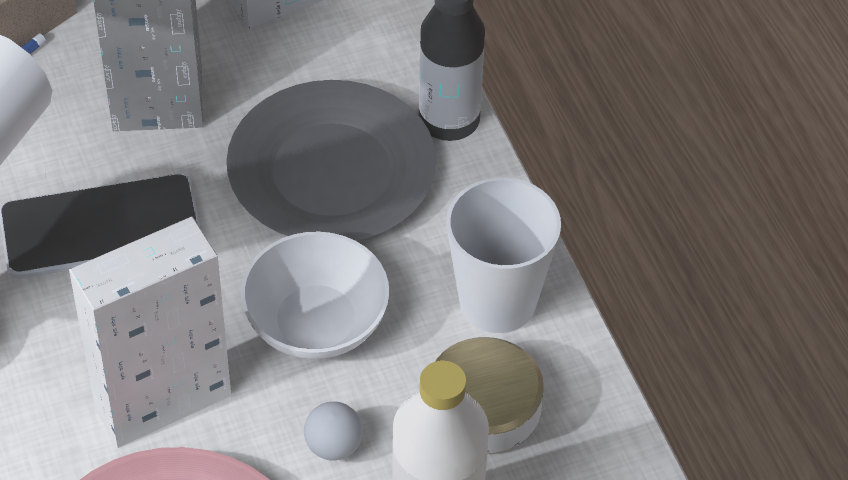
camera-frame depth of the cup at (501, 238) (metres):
1.73
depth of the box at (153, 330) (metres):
1.57
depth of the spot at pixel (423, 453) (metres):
1.49
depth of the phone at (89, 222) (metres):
1.77
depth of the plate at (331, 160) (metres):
1.81
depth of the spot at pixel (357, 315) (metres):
1.72
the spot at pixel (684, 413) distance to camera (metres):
2.72
